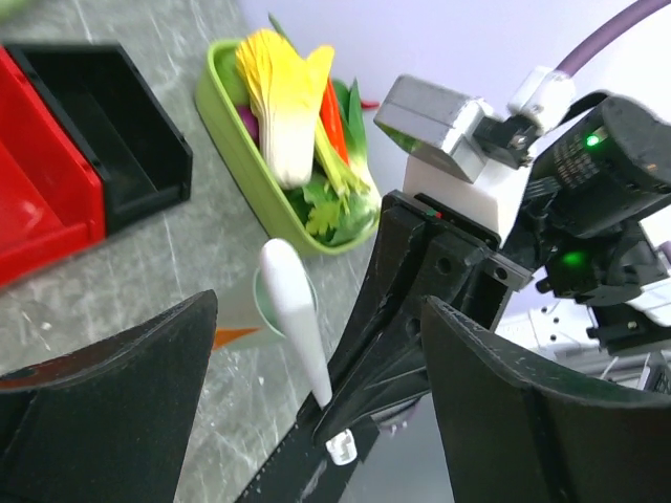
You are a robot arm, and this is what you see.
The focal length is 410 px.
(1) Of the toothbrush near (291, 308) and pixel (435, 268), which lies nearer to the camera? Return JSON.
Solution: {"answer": "toothbrush near (291, 308)"}
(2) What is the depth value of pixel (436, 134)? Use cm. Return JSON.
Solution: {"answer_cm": 15.5}
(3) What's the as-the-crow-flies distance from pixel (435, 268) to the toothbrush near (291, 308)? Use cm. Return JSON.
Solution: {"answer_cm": 7.4}
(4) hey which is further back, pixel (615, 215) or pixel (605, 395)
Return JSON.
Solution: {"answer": "pixel (615, 215)"}
